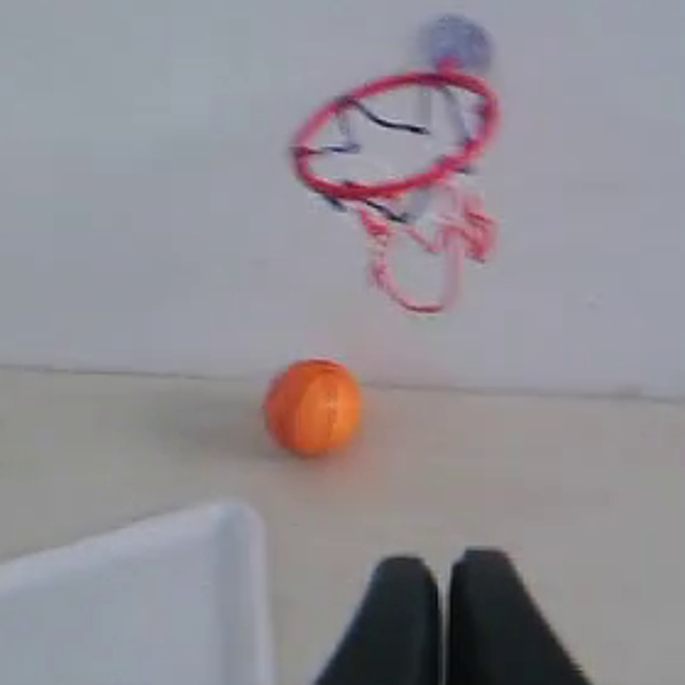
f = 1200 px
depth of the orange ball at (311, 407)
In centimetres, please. 71.8 centimetres
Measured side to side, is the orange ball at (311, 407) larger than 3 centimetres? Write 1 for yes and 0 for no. 1
